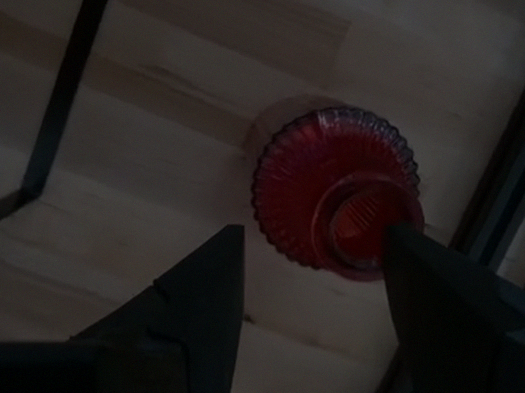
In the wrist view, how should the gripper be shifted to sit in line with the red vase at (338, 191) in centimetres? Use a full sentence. The in-plane displacement between the gripper axis and the red vase at (338, 191) amounts to 0.7 cm to the right and 0.5 cm up.
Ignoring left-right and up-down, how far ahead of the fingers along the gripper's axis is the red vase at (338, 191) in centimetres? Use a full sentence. The forward offset of the red vase at (338, 191) from the gripper's fingertips along the gripper's axis is 1.9 cm.
